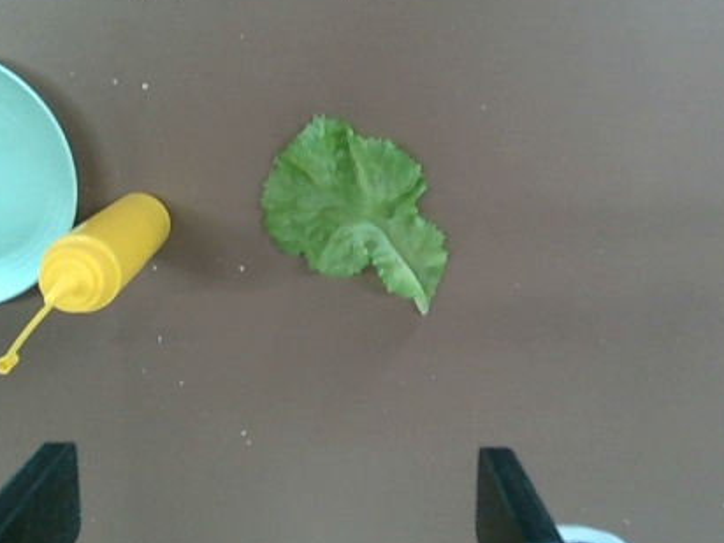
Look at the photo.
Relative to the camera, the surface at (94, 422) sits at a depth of 576 mm.
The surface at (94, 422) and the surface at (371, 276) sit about 267 mm from each other.
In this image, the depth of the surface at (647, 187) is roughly 527 mm.
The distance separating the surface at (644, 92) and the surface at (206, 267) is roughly 359 mm.
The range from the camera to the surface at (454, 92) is 501 mm.
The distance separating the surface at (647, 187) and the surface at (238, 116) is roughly 317 mm.
